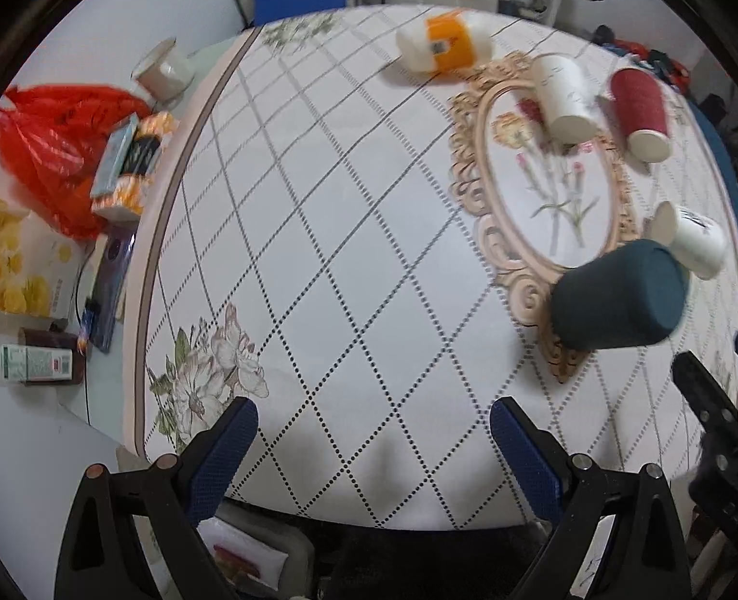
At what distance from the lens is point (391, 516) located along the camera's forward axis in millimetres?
197

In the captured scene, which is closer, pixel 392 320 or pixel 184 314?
pixel 392 320

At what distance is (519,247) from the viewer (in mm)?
221

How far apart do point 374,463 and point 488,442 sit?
3.61 inches

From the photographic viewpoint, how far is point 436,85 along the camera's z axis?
0.257 m

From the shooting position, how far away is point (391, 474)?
8.05 inches

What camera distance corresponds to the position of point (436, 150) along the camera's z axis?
243 millimetres

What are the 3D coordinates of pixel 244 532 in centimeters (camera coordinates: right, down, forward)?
(-27.5, 50.3, 45.4)

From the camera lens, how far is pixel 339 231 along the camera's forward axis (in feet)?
0.792

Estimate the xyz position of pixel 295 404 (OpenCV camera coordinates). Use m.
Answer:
(-0.060, 0.084, 0.223)

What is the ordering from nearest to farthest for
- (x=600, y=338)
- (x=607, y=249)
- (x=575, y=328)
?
(x=600, y=338) → (x=575, y=328) → (x=607, y=249)

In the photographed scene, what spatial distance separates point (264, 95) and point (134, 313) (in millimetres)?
301

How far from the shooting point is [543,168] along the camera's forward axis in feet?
0.750

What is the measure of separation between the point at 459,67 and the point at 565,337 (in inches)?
11.59

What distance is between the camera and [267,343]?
0.768 ft

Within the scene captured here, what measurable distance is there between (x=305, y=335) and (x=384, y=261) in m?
0.086

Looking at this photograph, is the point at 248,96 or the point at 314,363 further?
the point at 248,96

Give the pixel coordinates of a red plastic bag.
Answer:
(57,145)
